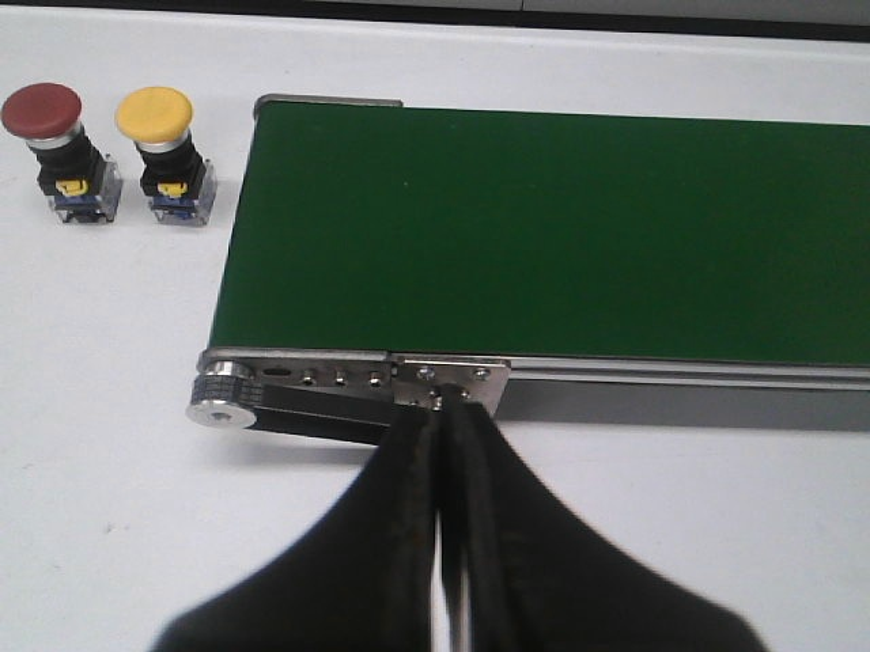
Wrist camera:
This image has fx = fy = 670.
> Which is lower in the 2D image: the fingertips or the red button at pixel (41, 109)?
the fingertips
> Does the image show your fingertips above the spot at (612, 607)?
yes
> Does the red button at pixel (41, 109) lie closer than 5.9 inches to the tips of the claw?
no
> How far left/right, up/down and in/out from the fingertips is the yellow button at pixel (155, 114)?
5 inches left, then 2 inches up, then 10 inches forward
